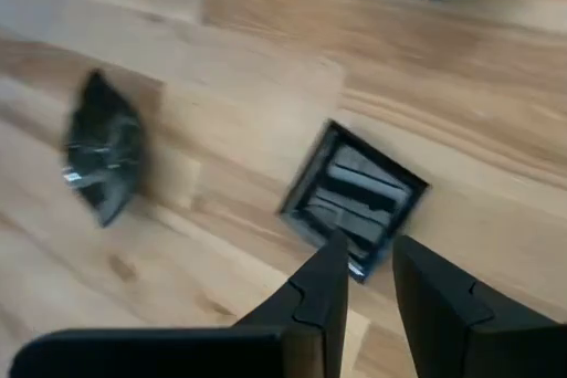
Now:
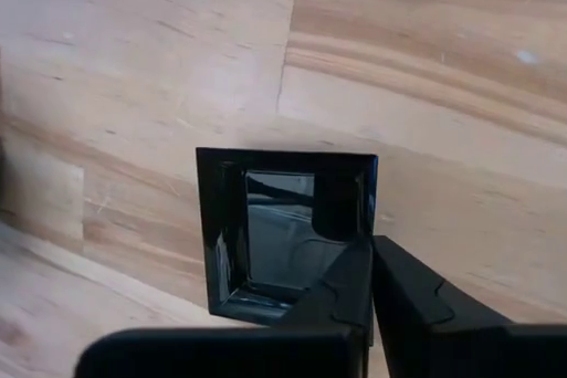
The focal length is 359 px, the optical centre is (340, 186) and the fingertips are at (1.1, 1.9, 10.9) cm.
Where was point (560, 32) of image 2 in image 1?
[503, 102]
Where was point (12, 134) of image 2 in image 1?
[159, 135]
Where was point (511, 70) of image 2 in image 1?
[473, 121]
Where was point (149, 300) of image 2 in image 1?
[227, 253]
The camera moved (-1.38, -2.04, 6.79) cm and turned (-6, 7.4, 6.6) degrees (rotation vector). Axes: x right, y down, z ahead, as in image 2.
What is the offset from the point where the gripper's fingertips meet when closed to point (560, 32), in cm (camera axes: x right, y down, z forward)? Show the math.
Same point in image 1: (503, 102)
Lens distortion: small
With the camera's turn undone = (503, 102) rotated by (6, -7.4, -6.6) degrees = (442, 51)
Parallax in x = 442 - 560 = -118 px
Pixels from centre = 442 - 340 = 102 px
Depth = (focal length × move right - pixels from centre × move ahead) / parallax = (359 × (-1.38) - 102 × 6.79) / (-118) = (-495.42 - 692.58) / (-118) = -1188 / (-118) = 10.1 cm
Right of the camera = (x - centre x) × depth / focal length = (560 - 340) × 10.1 / 359 = 6.2 cm
Down from the camera = (y - centre y) × depth / focal length = (32 - 186) × 10.1 / 359 = -4.3 cm
Offset = (right, down, depth) - fingertips = (6.2, -4.3, 10.1) - (1.1, 1.9, 10.9) = (5.1, -6.2, -0.8) cm
If I closed now, would that point be between the fingertips? no
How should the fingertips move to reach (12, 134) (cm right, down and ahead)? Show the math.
Same point in image 1: (159, 135)
Lens distortion: small
With the camera's turn undone = (159, 135) rotated by (6, -7.4, -6.6) degrees = (85, 117)
Parallax in x = 85 - 12 = 73 px
Pixels from centre = 85 - 340 = -255 px
Depth = (focal length × move right - pixels from centre × move ahead) / parallax = (359 × (-1.38) - (-255) × 6.79) / 73 = (-495.42 - (-1731.45)) / 73 = 1236.03 / 73 = 16.9 cm
Right of the camera ≈ -15.7 cm
Down from the camera ≈ -2.5 cm
Offset = (right, down, depth) - fingertips = (-15.7, -2.5, 16.9) - (1.1, 1.9, 10.9) = (-16.8, -4.4, 6.0) cm
If I closed now, would that point be between the fingertips? no
